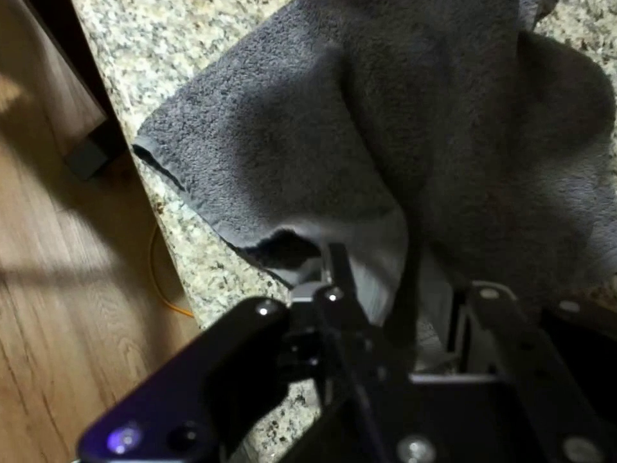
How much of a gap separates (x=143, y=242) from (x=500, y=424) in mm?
1205

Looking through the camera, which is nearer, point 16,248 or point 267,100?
point 267,100

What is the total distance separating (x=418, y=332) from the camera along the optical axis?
1.182ft

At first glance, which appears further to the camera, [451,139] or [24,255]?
[24,255]

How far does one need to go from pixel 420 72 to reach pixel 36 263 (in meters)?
1.12

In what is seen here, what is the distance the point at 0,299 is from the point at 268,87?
1.09 meters

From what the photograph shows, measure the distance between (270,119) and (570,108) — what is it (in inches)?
9.47

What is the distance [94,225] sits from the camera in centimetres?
119.3

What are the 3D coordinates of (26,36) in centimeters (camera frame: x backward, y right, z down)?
(-125.9, -75.8, -52.3)

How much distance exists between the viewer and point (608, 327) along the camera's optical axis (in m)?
0.11

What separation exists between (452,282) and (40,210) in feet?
4.17

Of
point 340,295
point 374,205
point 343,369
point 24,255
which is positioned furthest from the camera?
point 24,255

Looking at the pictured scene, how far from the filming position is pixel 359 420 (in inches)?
3.11

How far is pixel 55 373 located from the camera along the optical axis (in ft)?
3.67

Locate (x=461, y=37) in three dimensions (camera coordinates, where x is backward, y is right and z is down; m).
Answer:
(-0.360, 0.116, -0.148)

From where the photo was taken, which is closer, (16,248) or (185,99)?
(185,99)

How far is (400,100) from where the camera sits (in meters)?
0.36

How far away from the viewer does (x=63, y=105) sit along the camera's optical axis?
1.24 m

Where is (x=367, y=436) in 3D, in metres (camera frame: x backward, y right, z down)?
(-0.075, 0.009, 0.033)

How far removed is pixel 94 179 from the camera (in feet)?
3.99

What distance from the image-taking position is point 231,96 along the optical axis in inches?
13.91

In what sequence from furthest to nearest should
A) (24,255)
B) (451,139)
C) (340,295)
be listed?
(24,255) → (451,139) → (340,295)

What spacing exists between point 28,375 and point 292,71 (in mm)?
1103
